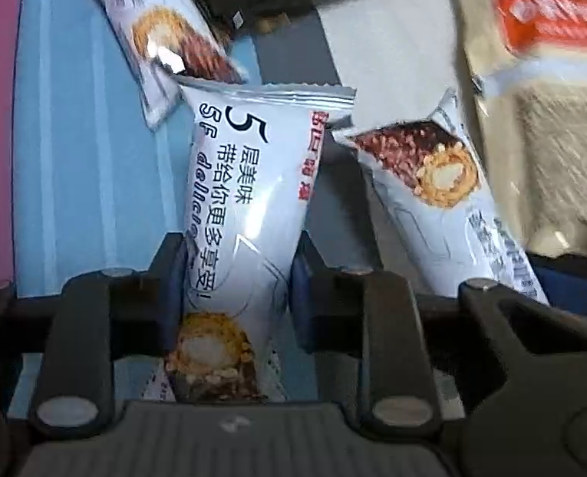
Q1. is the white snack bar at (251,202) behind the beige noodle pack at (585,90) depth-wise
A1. No

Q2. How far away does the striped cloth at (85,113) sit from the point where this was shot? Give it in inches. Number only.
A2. 8.7

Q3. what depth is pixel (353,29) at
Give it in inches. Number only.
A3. 9.8

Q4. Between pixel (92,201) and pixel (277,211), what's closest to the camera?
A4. pixel (277,211)

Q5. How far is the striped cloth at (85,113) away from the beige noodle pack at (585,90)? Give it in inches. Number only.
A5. 8.1

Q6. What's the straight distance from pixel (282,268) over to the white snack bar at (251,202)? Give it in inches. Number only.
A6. 0.7

